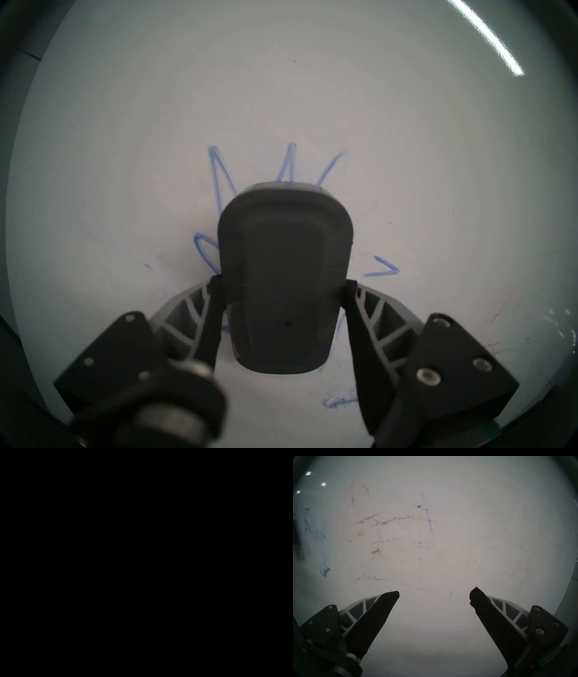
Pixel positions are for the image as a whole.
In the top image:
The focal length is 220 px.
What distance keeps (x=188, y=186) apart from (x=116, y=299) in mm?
120

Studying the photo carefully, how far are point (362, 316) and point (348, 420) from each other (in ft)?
0.85

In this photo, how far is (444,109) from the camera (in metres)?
0.12

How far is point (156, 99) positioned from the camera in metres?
0.12

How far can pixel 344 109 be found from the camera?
0.12 meters

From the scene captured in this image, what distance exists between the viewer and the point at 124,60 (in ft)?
0.35

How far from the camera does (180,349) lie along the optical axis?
67mm

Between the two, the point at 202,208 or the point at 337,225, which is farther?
the point at 202,208

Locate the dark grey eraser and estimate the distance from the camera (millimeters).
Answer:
(284, 238), 96 millimeters

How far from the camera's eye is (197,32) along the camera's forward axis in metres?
0.11

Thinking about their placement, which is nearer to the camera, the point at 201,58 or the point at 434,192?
the point at 201,58

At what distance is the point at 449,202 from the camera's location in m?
0.15

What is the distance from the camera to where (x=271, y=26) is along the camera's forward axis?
10.8 centimetres

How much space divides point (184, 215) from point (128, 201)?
0.04 meters

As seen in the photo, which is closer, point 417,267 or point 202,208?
point 202,208

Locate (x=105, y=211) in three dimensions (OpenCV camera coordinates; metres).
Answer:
(-0.126, -0.007, 0.137)

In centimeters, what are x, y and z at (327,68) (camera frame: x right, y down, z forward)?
(2.3, -8.8, 11.7)

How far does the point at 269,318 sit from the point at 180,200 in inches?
3.60
